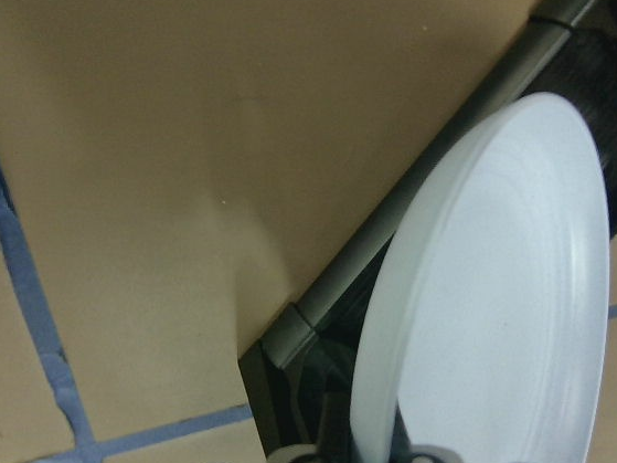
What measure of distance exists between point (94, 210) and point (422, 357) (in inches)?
5.13

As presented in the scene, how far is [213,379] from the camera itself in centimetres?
23.3

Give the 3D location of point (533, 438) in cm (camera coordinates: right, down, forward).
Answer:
(10.6, 9.8, 23.8)

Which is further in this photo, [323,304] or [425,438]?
[323,304]

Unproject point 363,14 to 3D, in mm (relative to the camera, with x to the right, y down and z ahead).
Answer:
(21, -81, 193)

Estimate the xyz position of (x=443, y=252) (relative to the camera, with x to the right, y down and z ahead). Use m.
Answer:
(0.047, 0.007, 0.177)

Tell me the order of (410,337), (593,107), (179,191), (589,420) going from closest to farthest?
(410,337) → (179,191) → (593,107) → (589,420)

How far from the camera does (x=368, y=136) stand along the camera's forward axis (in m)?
0.212

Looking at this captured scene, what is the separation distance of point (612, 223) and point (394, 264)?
0.178 m

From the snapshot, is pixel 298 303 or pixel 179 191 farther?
pixel 298 303

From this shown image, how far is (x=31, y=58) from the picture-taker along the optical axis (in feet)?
0.544

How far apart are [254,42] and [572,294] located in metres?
0.178

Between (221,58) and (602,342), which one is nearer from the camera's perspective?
(221,58)

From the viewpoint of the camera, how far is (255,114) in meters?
0.194

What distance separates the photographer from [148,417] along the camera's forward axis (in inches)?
9.04

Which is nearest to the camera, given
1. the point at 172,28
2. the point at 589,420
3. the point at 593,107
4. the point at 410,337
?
the point at 410,337

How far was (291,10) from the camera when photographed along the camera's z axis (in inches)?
7.26

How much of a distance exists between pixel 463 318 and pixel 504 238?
3.6cm

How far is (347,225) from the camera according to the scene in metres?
0.225

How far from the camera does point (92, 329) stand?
0.206m

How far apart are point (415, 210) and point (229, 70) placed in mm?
92

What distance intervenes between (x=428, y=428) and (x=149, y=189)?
0.446 feet

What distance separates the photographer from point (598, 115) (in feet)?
0.727
